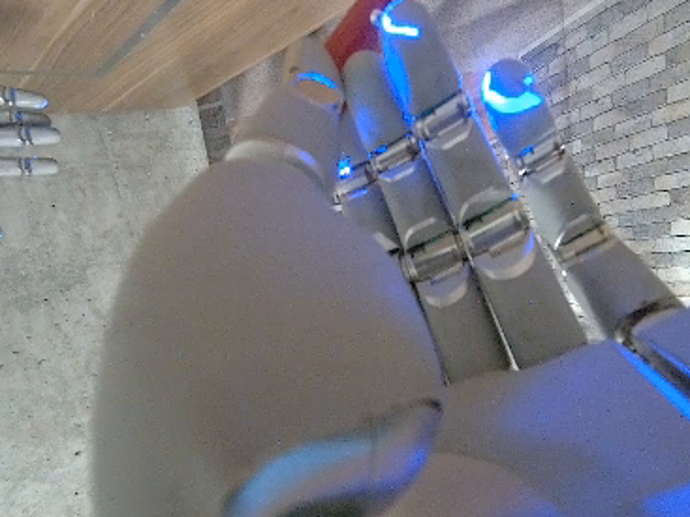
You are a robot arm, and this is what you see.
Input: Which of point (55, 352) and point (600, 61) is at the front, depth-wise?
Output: point (600, 61)
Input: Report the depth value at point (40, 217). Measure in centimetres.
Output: 84.0 centimeters
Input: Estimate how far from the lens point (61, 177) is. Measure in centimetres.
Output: 86.8 centimeters
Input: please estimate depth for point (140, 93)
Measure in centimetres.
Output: 83.1 centimeters
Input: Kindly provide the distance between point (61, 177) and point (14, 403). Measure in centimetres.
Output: 39.5 centimeters
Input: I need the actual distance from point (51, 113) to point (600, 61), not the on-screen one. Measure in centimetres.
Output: 94.3 centimeters
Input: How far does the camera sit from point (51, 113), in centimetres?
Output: 85.1 centimeters
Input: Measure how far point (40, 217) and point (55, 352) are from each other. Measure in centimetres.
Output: 24.0 centimeters
